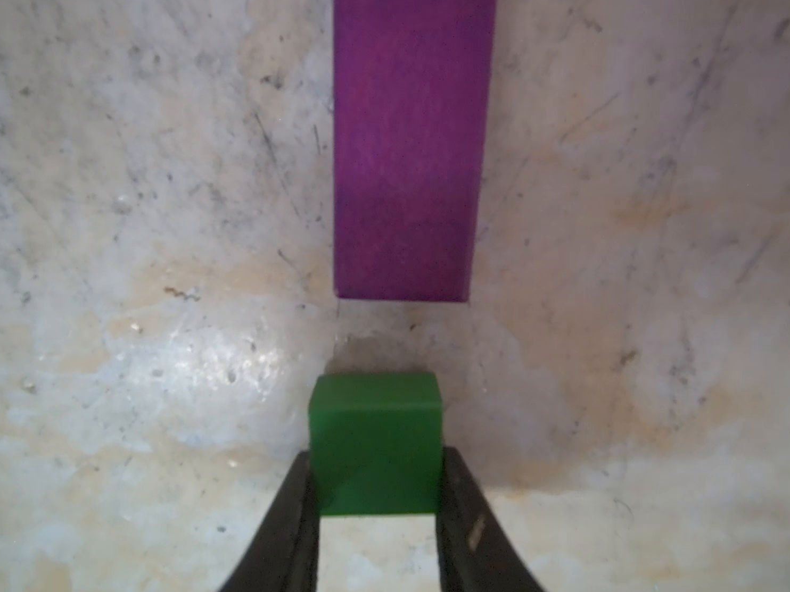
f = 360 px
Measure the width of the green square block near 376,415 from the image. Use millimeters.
31 millimeters.

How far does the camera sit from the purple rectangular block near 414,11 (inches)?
2.5 inches.

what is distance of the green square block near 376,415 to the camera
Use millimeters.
83 millimeters.

